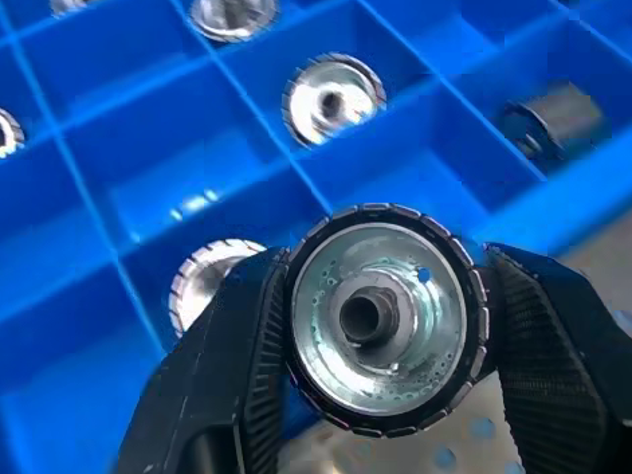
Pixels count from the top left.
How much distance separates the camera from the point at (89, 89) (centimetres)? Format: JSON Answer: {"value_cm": 22.3}
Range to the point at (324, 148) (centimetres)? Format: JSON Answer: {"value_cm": 16.9}
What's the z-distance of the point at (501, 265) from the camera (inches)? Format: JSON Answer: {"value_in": 3.6}
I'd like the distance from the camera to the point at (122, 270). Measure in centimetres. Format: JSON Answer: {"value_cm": 15.1}
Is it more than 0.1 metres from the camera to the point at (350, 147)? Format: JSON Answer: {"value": true}
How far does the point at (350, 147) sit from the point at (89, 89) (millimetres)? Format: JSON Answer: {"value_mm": 123}
